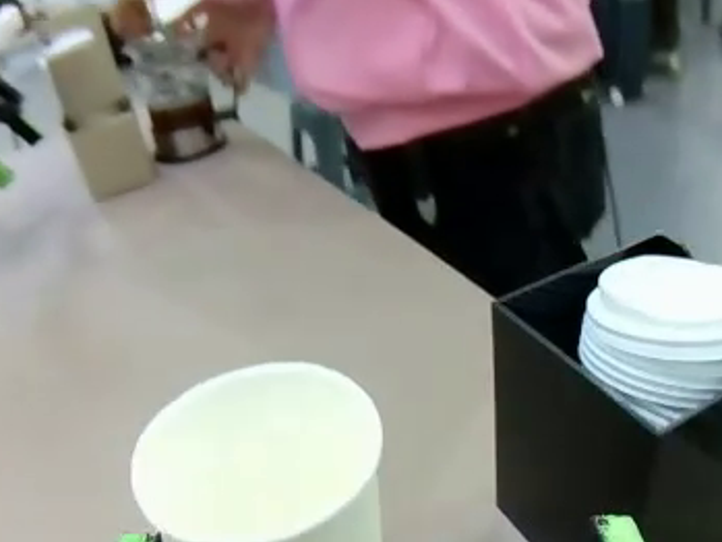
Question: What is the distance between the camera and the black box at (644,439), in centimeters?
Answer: Around 25.9 cm.

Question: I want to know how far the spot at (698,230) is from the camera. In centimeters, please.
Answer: It's roughly 230.2 cm from the lens.

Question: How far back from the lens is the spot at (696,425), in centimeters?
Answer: I'd say 26.1 cm.

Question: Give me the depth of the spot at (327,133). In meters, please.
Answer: Maybe 2.464 m.

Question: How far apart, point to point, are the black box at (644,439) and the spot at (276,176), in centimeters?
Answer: Estimated: 64.6 cm.

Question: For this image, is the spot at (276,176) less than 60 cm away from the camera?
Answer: No.

